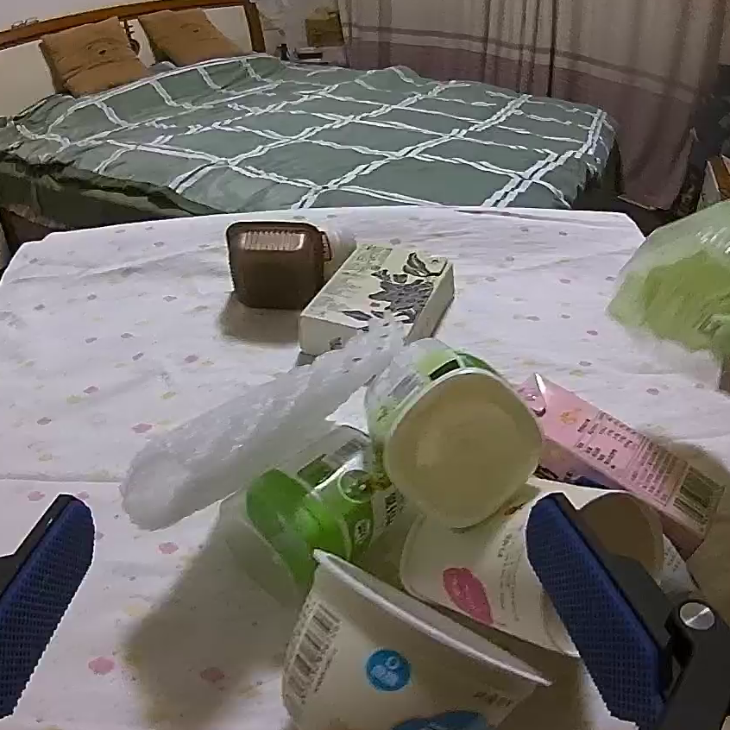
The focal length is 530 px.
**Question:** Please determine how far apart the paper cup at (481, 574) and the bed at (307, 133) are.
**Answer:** about 59.3 inches

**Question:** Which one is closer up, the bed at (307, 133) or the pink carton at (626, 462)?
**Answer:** the pink carton

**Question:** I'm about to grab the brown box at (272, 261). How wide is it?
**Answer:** about 2.8 inches

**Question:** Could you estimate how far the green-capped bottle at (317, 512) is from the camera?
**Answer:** about 8.0 inches

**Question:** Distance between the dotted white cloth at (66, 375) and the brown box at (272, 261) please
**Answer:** about 6.6 inches

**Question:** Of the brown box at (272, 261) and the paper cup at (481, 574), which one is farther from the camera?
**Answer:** the brown box

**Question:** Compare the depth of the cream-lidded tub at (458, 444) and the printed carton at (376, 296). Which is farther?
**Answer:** the printed carton

